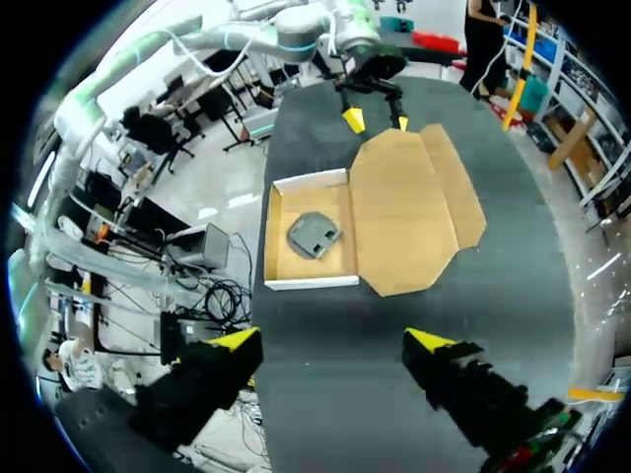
Is pixel (191, 298) or pixel (236, 216) the nearer one? Answer: pixel (191, 298)
Check: pixel (186, 191) nearer than 2ft to camera? True or false? Answer: false
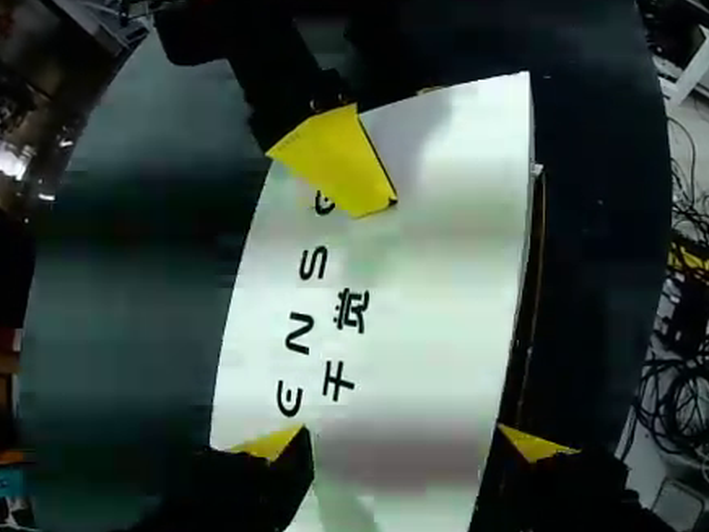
Is pixel (121, 262) or pixel (571, 184) the nearer one? Answer: pixel (571, 184)
Check: pixel (191, 233) nearer than 0.4ft to camera? True or false? Answer: false
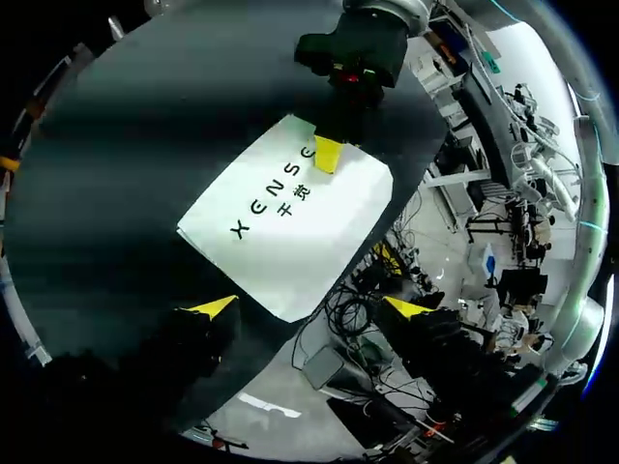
Is pixel (296, 87) or pixel (187, 207) the nearer one? Answer: pixel (187, 207)
Check: pixel (438, 243) nearer than 9ft to camera? True or false? Answer: true
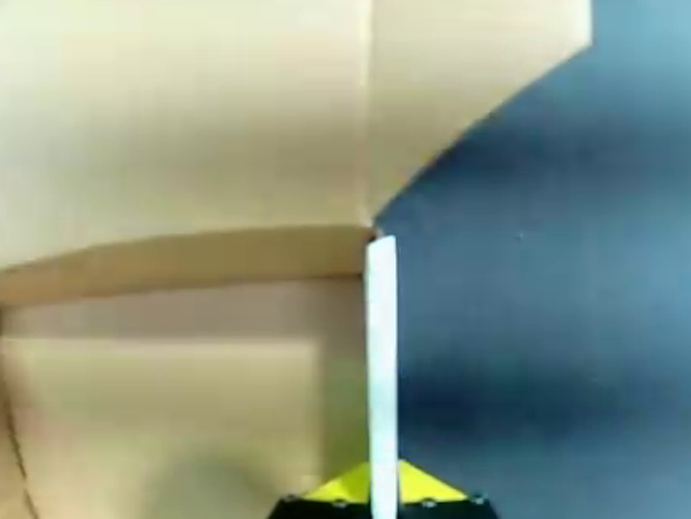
Check: pixel (307, 479) nearer than 0.2ft to camera? True or false? Answer: false
